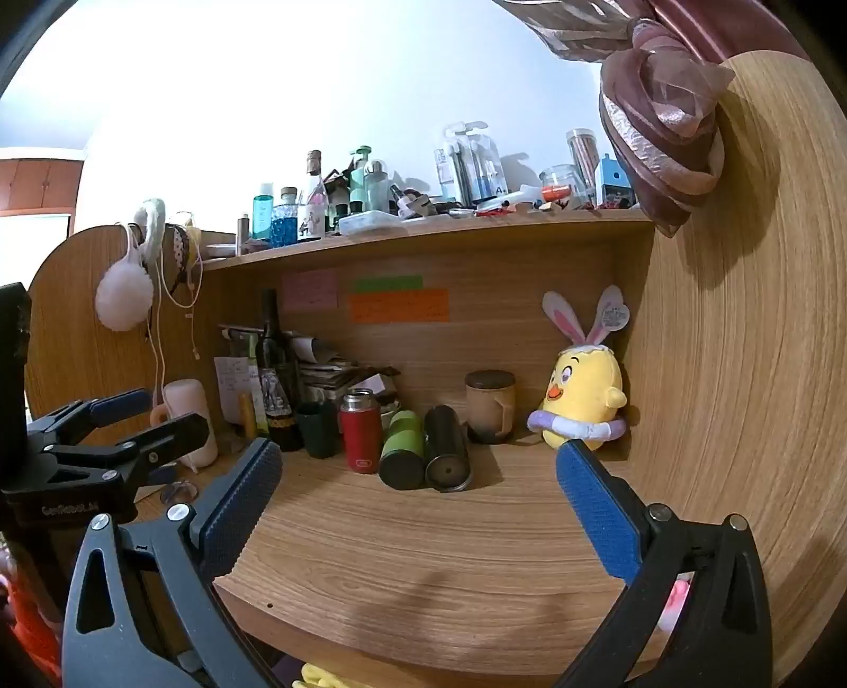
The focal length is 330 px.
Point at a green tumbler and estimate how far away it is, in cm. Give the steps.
Pixel: (401, 462)
Opposite edges: (383, 448), (423, 451)
Apparent size = sqrt((423 - 383)^2 + (451 - 448)^2) = 40 px
Actual size ≈ 5.7 cm
Depth = focal length * actual size / apparent size = 330 * 5.7 / 40 = 47.0 cm
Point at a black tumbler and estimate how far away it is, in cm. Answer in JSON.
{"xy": [316, 419], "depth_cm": 51.1}
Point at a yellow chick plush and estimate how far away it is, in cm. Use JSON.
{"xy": [583, 397], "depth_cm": 43.6}
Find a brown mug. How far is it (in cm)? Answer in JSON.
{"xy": [489, 390], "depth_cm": 53.7}
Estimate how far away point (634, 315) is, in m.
0.425
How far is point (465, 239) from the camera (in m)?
0.450
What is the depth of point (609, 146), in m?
0.481
